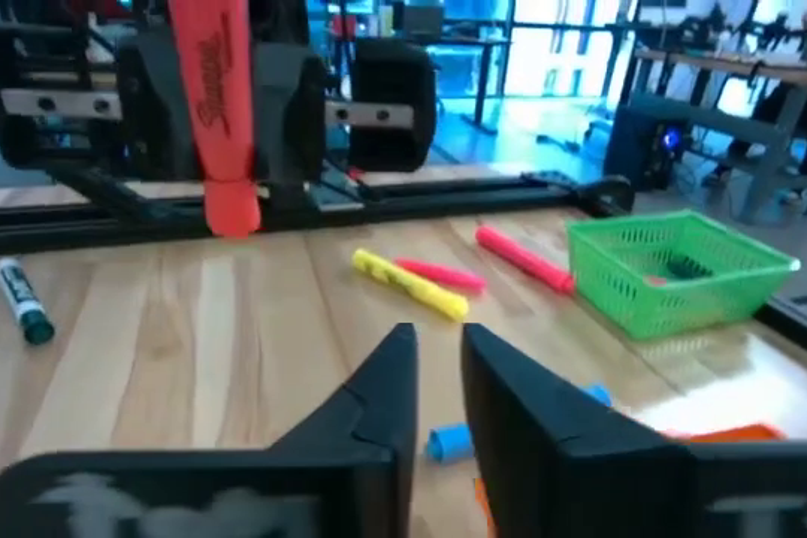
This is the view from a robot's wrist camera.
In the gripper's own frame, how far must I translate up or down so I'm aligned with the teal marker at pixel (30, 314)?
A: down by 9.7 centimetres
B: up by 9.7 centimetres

A

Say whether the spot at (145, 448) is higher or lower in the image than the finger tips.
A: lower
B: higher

A

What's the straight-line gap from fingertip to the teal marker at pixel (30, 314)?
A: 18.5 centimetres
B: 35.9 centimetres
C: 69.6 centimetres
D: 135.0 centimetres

B

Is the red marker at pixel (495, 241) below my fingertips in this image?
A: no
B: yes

A

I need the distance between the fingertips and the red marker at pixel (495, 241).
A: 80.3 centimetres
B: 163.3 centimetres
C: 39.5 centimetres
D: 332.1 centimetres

C

